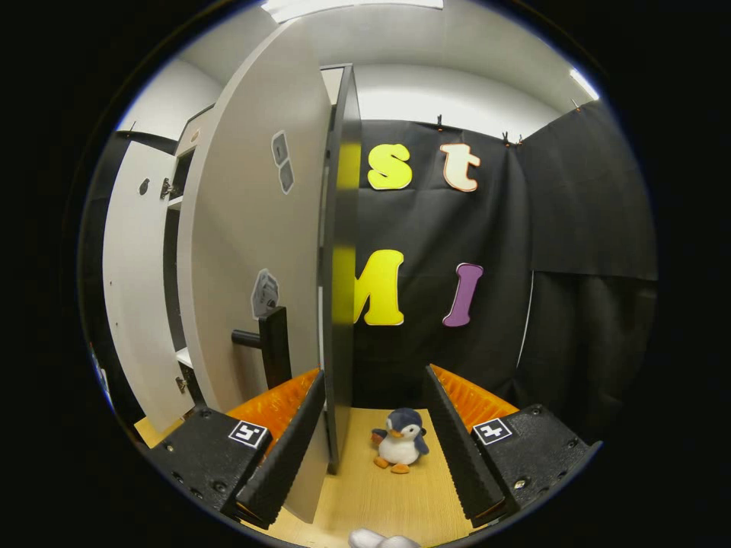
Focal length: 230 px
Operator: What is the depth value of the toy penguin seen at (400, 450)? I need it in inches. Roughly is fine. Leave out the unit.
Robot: 16
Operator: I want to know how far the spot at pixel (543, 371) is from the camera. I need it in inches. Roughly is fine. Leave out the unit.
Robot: 26
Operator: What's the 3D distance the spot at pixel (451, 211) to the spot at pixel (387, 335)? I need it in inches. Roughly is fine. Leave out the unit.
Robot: 24
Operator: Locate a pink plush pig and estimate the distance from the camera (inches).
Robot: Not visible
